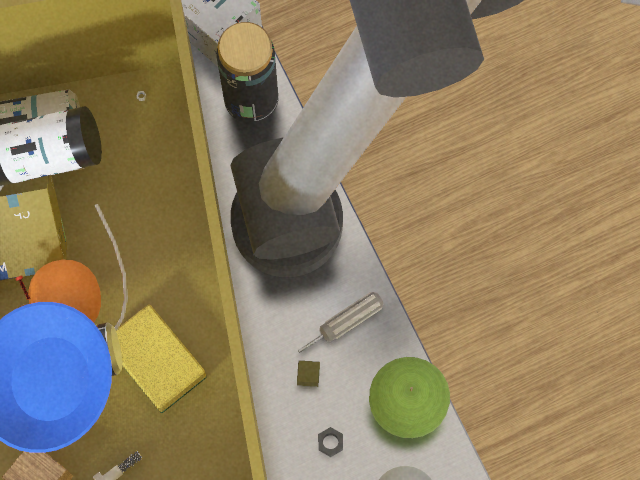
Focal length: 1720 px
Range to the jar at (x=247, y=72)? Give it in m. Close to 1.76 m.
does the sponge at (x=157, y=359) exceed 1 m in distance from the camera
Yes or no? Yes
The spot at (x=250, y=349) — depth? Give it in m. Looks like 1.83 m.
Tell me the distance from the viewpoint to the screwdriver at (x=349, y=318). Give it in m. Somewhere near 1.82 m.
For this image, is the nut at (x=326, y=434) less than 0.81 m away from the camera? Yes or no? No
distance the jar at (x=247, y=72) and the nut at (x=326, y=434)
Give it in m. Roughly 0.38 m in a straight line.
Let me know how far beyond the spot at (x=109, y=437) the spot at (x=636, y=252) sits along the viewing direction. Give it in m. Just about 0.81 m.
